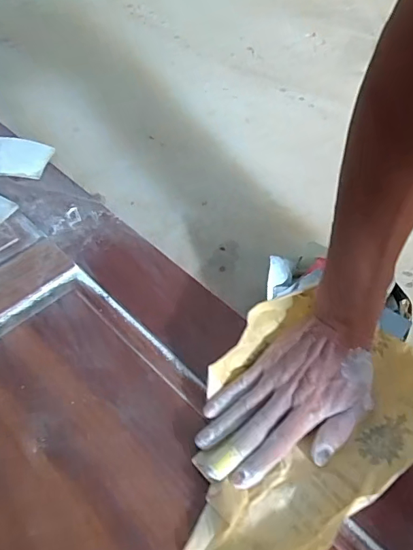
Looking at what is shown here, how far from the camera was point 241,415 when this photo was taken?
38.8 centimetres

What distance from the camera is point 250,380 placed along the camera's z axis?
40.8cm

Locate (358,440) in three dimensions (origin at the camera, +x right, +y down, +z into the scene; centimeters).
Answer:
(13.4, 14.6, 38.4)

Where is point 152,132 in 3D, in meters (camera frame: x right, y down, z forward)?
(-0.149, -0.402, 1.337)

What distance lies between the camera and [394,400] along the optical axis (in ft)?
1.297

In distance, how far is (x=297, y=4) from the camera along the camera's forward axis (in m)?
1.749

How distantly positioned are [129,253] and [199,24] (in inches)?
60.85

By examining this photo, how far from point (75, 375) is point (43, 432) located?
2.28 inches

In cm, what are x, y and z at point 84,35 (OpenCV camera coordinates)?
(-42.1, -83.4, 167.4)

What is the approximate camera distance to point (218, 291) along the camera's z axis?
99.9cm

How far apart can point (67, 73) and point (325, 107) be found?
83.4cm

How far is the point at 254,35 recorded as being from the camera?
1.642 metres

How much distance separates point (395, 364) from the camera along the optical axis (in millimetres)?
414

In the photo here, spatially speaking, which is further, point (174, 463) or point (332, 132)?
point (332, 132)

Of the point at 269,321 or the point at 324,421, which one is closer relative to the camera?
the point at 324,421

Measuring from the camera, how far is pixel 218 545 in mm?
336

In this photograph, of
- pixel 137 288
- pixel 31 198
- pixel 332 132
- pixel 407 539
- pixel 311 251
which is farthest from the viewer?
pixel 332 132

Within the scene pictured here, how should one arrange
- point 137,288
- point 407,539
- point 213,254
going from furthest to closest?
point 213,254 → point 137,288 → point 407,539

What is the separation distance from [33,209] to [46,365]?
0.220 meters

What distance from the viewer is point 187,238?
1.086 metres

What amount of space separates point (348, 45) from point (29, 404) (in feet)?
5.323

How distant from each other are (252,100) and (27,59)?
76.2cm

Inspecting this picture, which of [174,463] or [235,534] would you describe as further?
[174,463]
